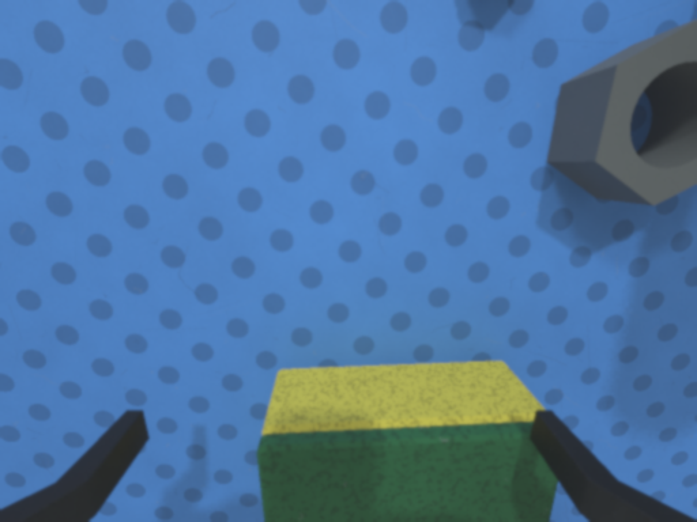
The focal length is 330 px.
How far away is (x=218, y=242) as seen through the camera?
10.6 cm

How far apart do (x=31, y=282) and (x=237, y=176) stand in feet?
0.253

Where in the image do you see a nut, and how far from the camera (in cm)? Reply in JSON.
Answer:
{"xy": [605, 118], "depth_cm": 8.2}

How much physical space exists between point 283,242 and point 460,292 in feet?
0.210

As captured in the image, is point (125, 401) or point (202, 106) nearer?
point (202, 106)

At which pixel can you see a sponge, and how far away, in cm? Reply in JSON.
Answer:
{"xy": [403, 446], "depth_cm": 8.7}

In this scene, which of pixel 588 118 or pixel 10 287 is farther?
pixel 10 287

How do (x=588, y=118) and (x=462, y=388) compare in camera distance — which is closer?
(x=588, y=118)

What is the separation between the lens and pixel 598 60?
9.6cm

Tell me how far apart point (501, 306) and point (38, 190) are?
0.155m

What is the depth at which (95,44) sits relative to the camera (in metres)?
0.089

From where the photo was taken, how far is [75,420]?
0.122m

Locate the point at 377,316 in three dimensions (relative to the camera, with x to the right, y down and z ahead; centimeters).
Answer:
(1.0, 2.0, 11.6)

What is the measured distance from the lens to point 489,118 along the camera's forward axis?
0.326 ft

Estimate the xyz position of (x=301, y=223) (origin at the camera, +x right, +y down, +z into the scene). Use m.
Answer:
(-0.015, -0.012, 0.106)

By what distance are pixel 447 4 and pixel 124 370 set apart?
0.515 feet

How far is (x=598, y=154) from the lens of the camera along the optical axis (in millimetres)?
84

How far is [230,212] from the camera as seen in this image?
10.4 centimetres

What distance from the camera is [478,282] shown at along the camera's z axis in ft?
0.376
